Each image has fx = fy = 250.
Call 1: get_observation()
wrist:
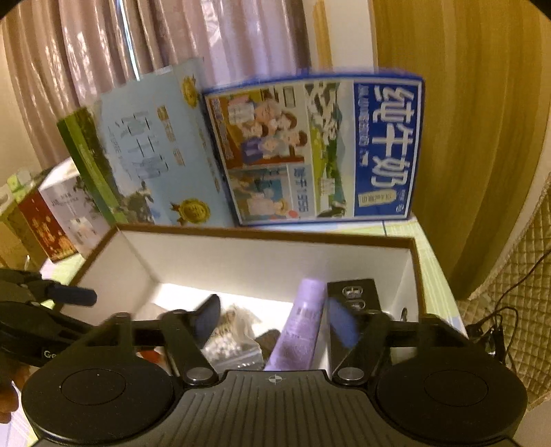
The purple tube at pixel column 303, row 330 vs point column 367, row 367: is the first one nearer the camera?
No

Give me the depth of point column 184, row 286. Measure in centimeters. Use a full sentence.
From where the picture was taken, point column 184, row 286 is about 34.0 centimeters away.

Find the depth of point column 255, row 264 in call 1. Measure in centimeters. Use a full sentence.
Looking through the camera, point column 255, row 264 in call 1 is about 26.0 centimeters away.

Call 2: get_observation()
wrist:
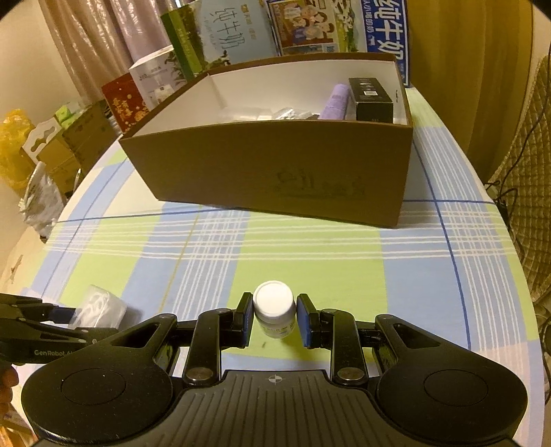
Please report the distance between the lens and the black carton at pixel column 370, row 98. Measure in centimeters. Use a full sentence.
The camera sees the black carton at pixel column 370, row 98 at a depth of 24.8 centimeters.

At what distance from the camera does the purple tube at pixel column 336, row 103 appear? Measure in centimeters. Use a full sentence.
The depth at the purple tube at pixel column 336, row 103 is 33.8 centimeters.

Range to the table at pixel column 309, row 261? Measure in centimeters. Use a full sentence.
From where the picture was taken, the table at pixel column 309, row 261 is about 24.7 centimeters away.

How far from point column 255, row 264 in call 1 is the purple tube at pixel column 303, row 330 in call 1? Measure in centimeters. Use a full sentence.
Measured point to point, the purple tube at pixel column 303, row 330 in call 1 and point column 255, row 264 in call 1 are 8.1 centimeters apart.

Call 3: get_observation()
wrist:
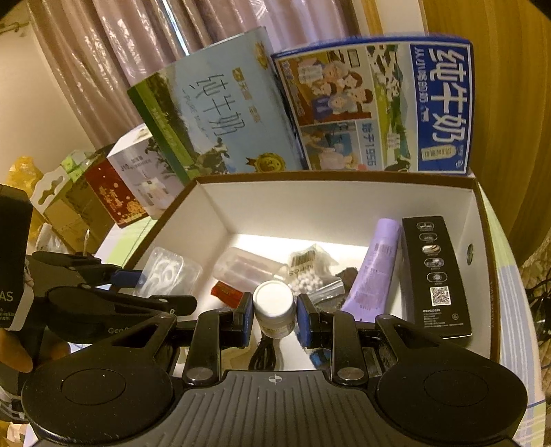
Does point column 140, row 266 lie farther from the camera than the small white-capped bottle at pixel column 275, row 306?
Yes

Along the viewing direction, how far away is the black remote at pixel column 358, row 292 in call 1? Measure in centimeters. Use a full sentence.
The black remote at pixel column 358, row 292 in call 1 has a depth from the camera of 20.5 centimeters.

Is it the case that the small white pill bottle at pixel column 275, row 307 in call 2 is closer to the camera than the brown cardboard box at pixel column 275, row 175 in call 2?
Yes

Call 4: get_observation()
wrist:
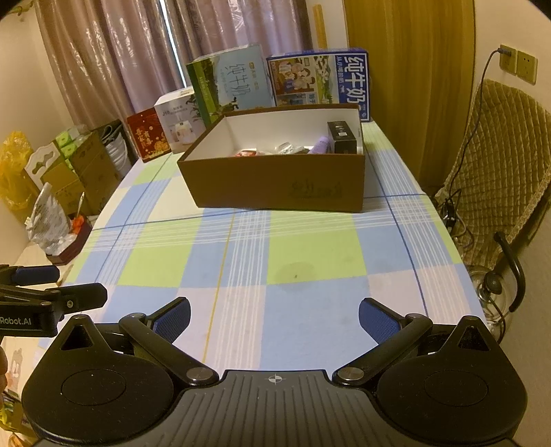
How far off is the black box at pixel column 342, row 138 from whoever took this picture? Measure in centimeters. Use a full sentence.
From the viewpoint of this photo, the black box at pixel column 342, row 138 is 45.2 centimeters away.

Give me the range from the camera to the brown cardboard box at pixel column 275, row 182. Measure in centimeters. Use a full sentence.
The brown cardboard box at pixel column 275, row 182 appears at a camera distance of 43.2 centimeters.

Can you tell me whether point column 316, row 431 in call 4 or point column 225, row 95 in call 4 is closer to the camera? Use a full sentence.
Between point column 225, row 95 in call 4 and point column 316, row 431 in call 4, the nearer to the camera turns out to be point column 316, row 431 in call 4.

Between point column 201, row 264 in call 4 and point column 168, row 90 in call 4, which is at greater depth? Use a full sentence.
Between point column 168, row 90 in call 4 and point column 201, row 264 in call 4, the one that lies farther from the camera is point column 168, row 90 in call 4.

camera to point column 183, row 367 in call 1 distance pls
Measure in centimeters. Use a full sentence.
The picture puts point column 183, row 367 in call 1 at a depth of 5.9 centimeters.

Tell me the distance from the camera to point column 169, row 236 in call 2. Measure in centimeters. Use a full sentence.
The camera is separated from point column 169, row 236 in call 2 by 31.5 centimeters.

